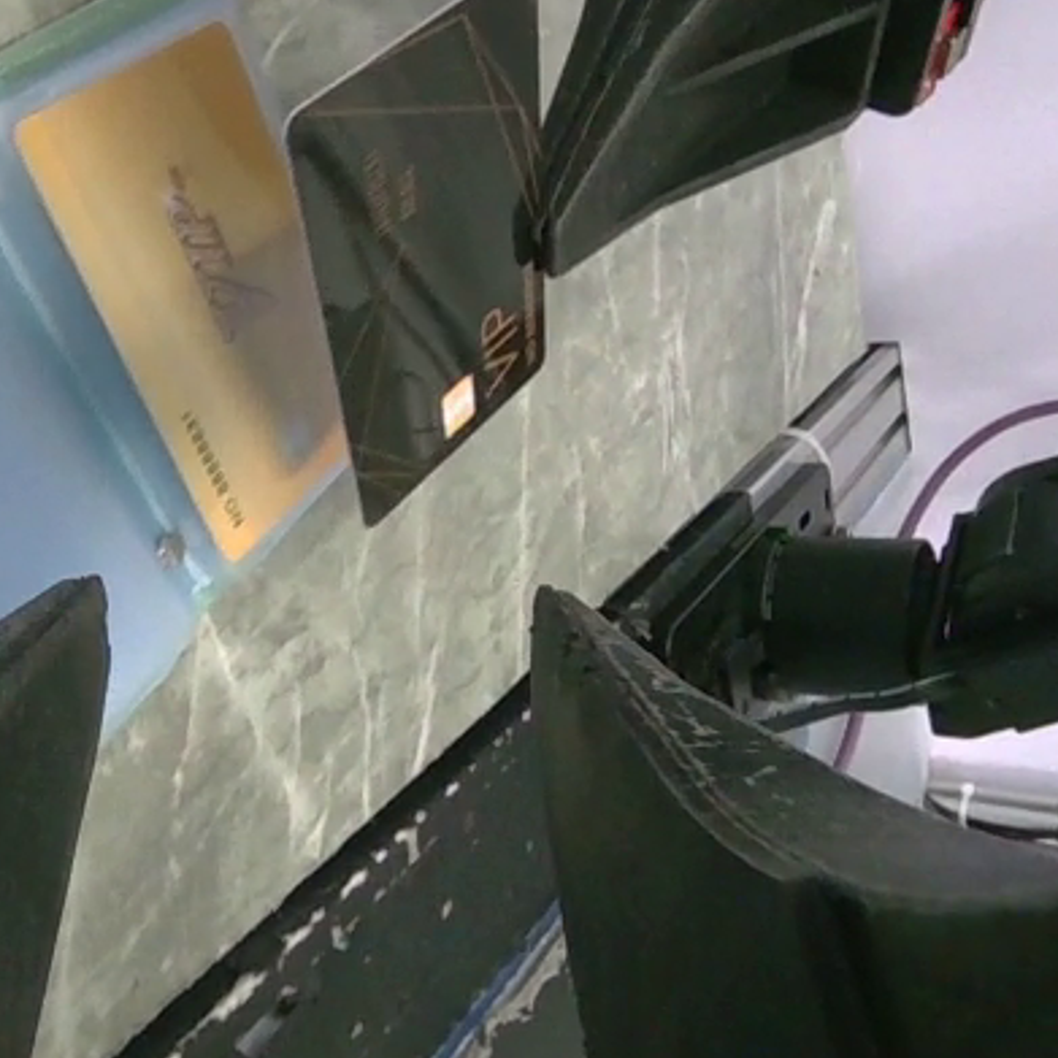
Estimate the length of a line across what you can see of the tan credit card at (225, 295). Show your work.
Actual span ~ 8.5 cm
Edges: (115, 74), (318, 480)
Apparent span = sqrt((318 - 115)**2 + (480 - 74)**2) = 454 px
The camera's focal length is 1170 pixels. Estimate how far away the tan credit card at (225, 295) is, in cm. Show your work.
Depth = focal length * actual span / apparent span = 1170 * 8.5 / 454 = 21.9 cm
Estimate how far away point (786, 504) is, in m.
0.494
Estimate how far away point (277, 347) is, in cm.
22.4
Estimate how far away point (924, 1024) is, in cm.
5.2
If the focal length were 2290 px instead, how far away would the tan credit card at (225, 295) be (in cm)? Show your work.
Depth = focal length * actual span / apparent span = 2290 * 8.5 / 454 = 42.9 cm
